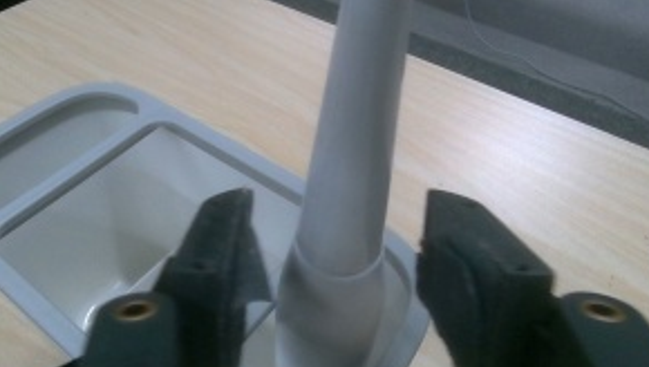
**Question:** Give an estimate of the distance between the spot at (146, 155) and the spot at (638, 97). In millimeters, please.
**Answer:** 1655 mm

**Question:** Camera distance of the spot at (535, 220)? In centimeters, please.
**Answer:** 29.2 cm

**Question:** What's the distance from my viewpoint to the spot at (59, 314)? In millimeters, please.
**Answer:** 114 mm

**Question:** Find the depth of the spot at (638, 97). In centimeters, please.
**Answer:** 148.7 cm

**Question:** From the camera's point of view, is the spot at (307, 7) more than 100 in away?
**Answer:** no

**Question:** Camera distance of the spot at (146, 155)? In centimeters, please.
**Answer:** 17.8 cm

